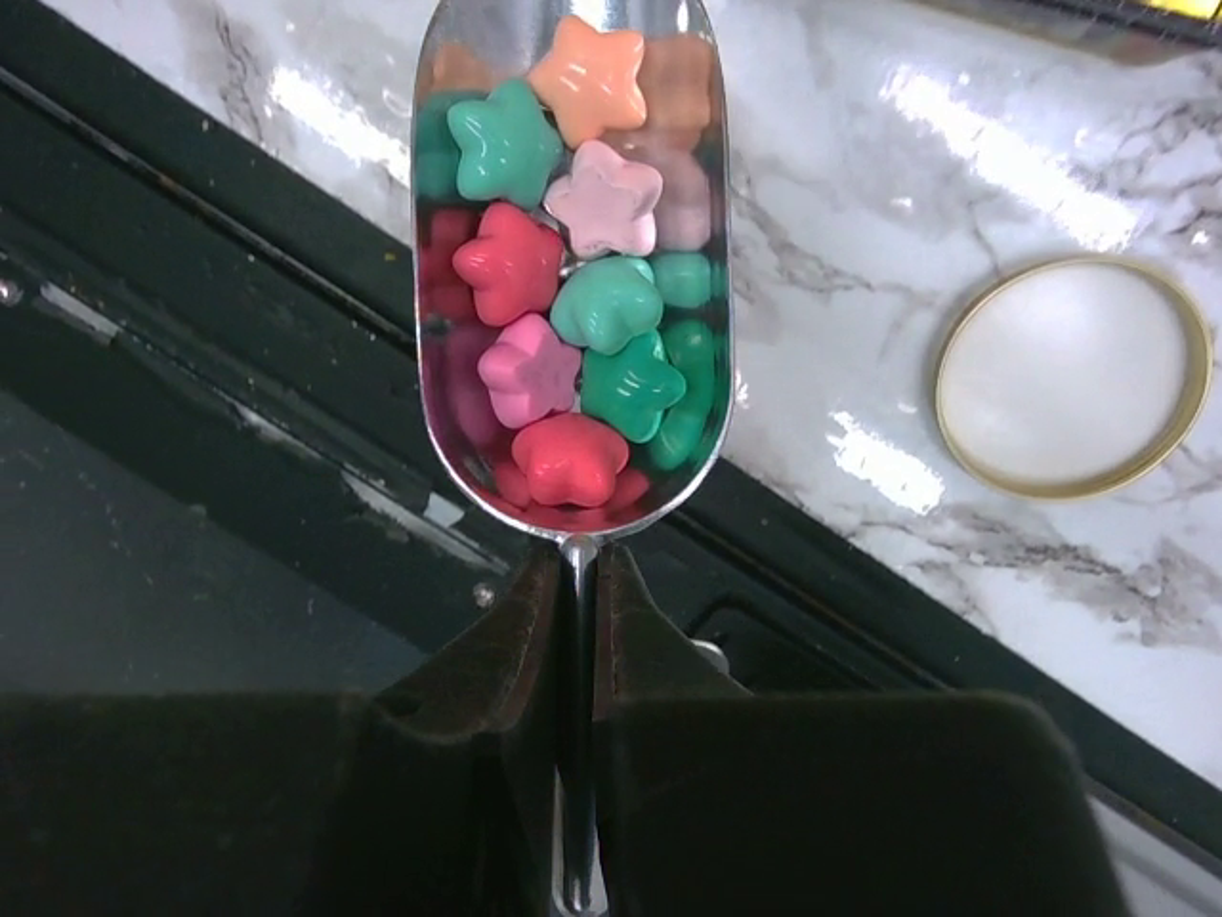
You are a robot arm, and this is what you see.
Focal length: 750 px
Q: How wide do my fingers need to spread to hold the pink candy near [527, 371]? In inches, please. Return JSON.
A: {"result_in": 0.7}
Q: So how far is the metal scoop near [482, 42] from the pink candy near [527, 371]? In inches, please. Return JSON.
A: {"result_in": 2.3}
